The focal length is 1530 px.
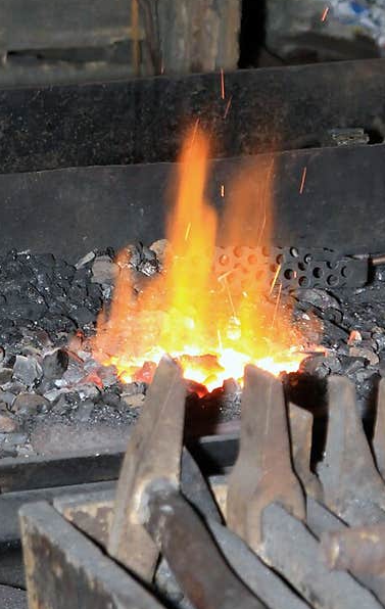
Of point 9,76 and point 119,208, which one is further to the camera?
point 9,76

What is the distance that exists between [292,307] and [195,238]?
1.13ft

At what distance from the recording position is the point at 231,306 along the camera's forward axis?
349cm

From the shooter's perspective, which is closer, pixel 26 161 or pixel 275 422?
pixel 275 422

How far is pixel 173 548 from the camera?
5.90 feet

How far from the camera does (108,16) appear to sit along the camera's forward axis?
519cm

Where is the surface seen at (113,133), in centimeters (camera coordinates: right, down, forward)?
(-22, -48, 427)

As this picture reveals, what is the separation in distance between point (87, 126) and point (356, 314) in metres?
1.11

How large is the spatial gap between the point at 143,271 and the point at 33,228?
289 mm

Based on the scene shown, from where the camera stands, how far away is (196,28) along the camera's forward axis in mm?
5079

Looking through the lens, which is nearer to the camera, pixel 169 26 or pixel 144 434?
pixel 144 434

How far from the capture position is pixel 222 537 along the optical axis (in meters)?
1.85

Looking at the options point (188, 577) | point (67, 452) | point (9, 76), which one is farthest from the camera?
point (9, 76)

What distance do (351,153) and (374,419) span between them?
1323mm

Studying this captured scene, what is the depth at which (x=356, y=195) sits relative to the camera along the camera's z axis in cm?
383

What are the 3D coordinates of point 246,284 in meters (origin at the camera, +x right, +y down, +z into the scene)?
(0.13, -0.05, 3.57)

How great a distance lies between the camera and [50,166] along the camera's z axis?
425cm

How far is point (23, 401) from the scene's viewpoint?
3017 mm

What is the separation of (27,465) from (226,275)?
1.17m

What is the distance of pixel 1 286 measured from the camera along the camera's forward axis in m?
3.50

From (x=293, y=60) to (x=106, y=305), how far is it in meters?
3.66

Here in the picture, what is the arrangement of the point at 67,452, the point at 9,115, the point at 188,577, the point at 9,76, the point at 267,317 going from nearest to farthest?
the point at 188,577 → the point at 67,452 → the point at 267,317 → the point at 9,115 → the point at 9,76

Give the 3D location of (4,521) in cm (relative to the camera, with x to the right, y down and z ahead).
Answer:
(-30, 35, 249)
